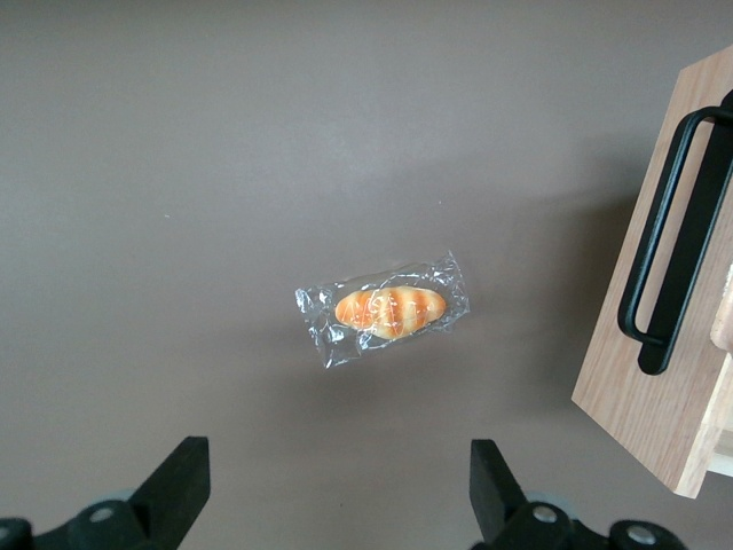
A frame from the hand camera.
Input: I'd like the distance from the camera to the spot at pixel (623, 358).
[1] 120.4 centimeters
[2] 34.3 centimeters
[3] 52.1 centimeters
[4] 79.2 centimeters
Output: [2]
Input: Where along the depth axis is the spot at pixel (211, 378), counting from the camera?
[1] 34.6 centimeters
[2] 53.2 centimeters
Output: [2]
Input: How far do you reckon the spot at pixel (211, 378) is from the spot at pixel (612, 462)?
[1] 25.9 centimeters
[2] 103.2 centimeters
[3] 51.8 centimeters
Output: [3]
